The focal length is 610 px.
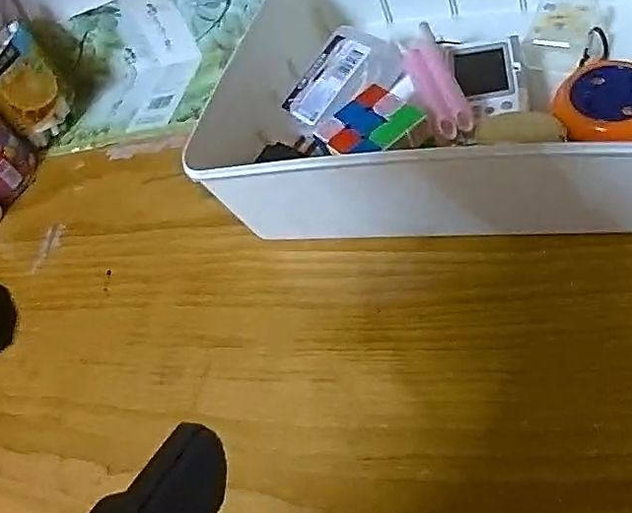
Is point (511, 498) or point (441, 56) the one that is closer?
point (511, 498)

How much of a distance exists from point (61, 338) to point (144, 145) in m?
0.197

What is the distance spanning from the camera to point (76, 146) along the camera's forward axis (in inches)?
24.60

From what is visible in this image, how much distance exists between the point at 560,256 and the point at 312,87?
215 mm

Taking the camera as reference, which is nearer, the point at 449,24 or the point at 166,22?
the point at 449,24

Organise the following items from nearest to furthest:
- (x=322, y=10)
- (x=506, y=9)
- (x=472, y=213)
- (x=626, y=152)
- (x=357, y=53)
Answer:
1. (x=626, y=152)
2. (x=472, y=213)
3. (x=357, y=53)
4. (x=506, y=9)
5. (x=322, y=10)

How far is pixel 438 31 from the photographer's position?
0.476m

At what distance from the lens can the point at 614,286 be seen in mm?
304

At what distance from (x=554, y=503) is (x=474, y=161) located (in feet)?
0.570

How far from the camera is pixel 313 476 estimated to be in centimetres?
32.1

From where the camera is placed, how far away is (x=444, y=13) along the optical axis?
479mm

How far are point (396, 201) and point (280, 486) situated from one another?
0.174m

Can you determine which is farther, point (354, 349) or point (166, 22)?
point (166, 22)

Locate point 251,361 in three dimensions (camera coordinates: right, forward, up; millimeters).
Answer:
(-42, 379, -65)

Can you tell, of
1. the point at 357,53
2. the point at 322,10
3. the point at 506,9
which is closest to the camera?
the point at 357,53

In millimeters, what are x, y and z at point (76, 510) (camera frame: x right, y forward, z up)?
(-177, 378, -171)

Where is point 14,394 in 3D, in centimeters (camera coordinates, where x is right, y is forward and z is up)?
(-26.2, 46.4, -11.2)

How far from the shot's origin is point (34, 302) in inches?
20.14

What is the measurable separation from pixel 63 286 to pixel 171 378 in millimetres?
172

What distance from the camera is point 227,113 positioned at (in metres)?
0.407

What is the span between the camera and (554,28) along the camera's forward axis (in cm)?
39.1

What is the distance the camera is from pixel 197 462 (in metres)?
0.103

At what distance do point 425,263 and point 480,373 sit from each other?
81 mm
